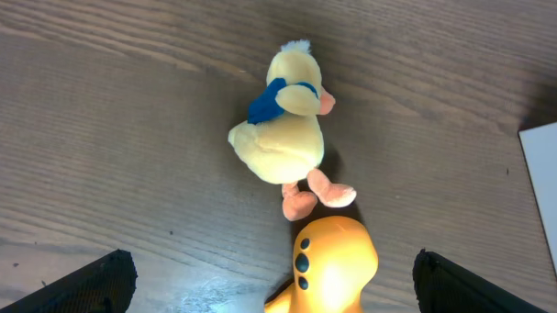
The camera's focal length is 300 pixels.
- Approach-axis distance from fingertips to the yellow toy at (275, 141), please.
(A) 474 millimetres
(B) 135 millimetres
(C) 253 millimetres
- B
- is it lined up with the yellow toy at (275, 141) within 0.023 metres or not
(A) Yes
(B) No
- A
